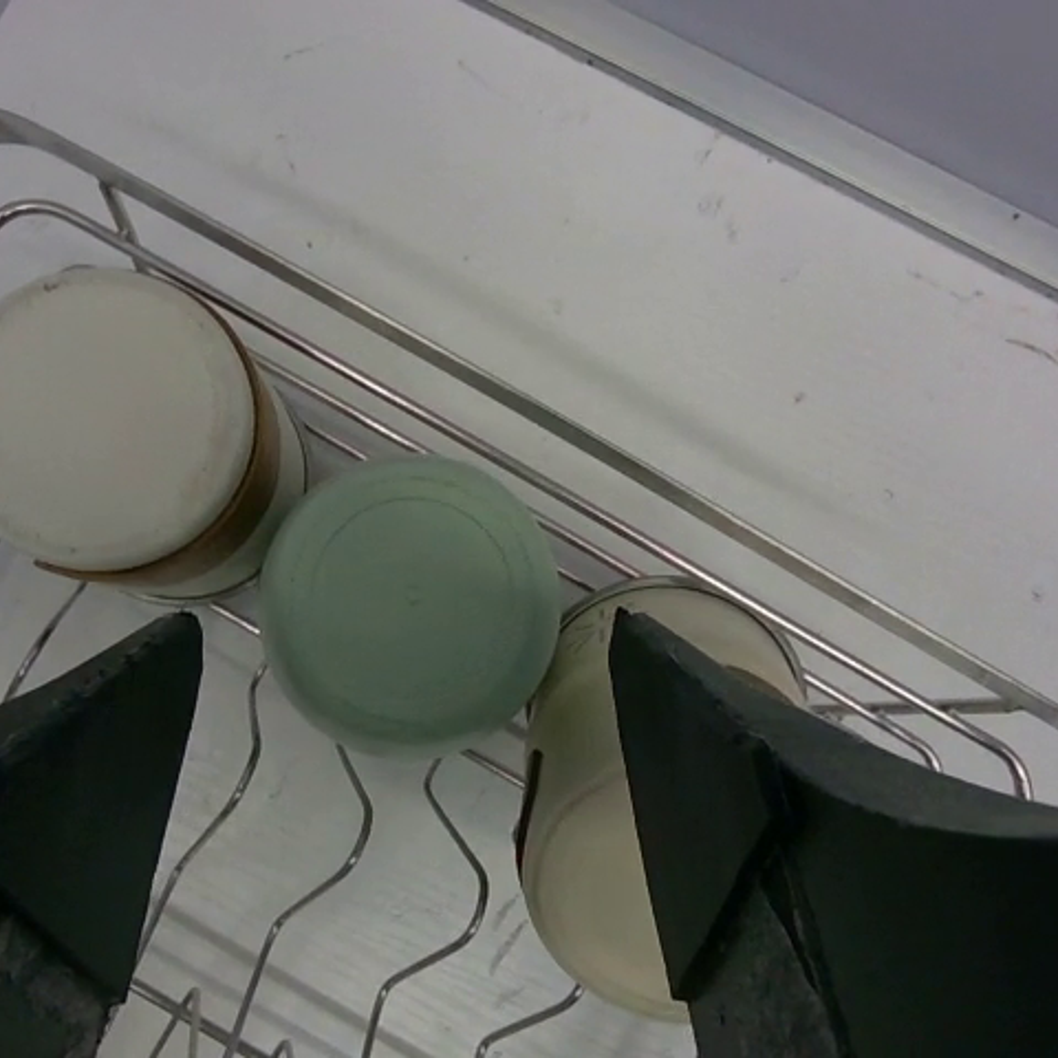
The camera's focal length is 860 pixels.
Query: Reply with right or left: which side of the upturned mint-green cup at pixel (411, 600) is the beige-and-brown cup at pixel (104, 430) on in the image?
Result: left
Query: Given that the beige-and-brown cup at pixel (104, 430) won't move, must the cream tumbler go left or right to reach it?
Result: left
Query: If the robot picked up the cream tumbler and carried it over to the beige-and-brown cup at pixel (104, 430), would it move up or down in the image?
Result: up
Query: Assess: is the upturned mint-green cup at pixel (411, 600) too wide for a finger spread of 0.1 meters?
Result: No.
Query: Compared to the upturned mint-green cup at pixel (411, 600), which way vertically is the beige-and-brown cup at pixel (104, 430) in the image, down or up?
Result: up
